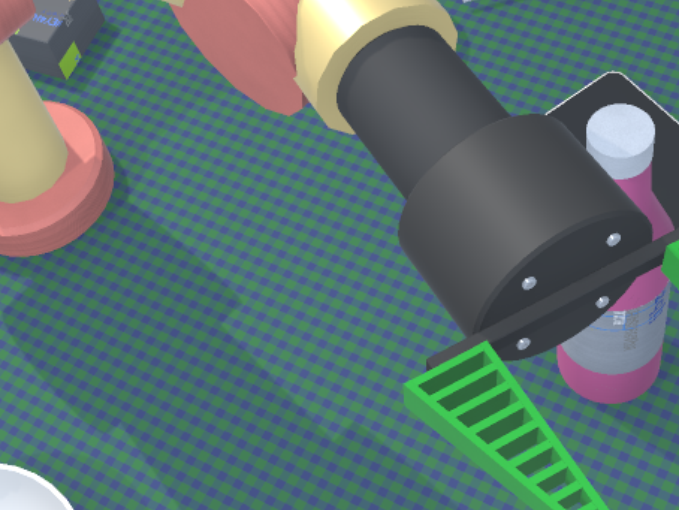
Find the distance between pixel (323, 485) and the camera. Answer in m.
About 0.765 m.

Along the viewing direction, how far away is pixel (144, 2), in m?
About 0.986 m.

0.3 m — is pixel (657, 234) closer than that to the camera? True or false?
False.

I need to know which is nearer the camera, pixel (555, 195) or pixel (370, 147).
Pixel (555, 195).

